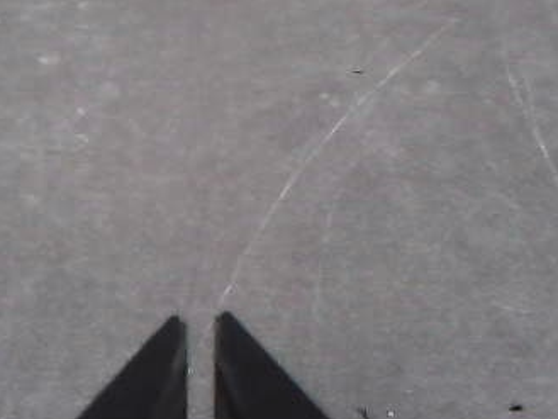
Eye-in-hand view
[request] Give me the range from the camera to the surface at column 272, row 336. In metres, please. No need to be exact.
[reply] 0.29 metres from the camera.
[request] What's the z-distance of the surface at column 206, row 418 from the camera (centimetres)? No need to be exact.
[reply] Around 25 centimetres.
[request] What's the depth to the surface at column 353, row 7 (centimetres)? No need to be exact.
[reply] Maybe 54 centimetres.
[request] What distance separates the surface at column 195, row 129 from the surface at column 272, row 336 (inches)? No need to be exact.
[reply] Around 6 inches.
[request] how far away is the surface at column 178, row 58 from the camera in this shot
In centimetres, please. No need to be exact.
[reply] It's roughly 45 centimetres from the lens.
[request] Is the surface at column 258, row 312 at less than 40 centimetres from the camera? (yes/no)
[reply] Yes
